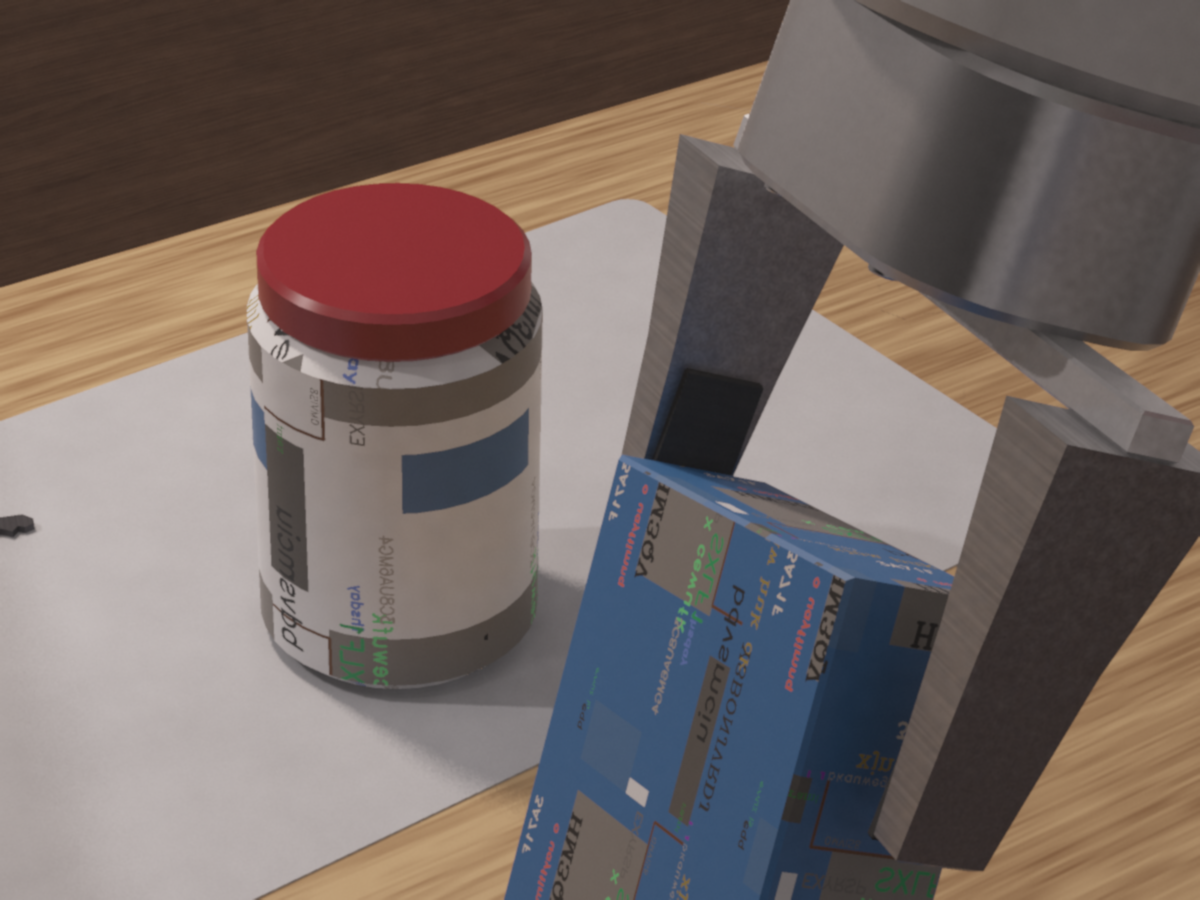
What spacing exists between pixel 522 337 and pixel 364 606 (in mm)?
90

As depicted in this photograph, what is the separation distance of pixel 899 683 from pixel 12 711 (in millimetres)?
483

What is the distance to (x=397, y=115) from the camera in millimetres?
2734

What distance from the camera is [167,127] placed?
2.703 m

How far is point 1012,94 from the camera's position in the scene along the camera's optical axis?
0.374 m

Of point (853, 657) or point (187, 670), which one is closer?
point (853, 657)

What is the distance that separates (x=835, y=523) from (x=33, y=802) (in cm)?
41.5

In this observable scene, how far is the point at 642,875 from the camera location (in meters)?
0.433

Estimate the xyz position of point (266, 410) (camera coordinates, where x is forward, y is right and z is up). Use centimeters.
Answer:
(81.3, -9.2, 1.1)

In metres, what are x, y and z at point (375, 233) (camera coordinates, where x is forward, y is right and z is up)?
(0.815, -0.062, 0.060)

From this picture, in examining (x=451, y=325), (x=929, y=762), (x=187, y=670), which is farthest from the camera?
(x=187, y=670)

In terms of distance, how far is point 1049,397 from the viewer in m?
0.991

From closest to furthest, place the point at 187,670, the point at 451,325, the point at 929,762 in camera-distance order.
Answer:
the point at 929,762
the point at 451,325
the point at 187,670

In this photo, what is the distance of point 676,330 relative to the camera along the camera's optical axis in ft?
1.511

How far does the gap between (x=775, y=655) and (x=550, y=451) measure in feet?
1.793

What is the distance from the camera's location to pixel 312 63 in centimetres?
281.7

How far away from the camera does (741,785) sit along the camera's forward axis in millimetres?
412

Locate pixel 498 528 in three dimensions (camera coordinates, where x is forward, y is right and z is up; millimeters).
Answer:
(828, -28, -22)

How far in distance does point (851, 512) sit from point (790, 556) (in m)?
0.522

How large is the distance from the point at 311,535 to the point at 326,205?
0.092 meters

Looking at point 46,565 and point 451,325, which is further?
point 46,565

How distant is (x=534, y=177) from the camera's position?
3.633 ft
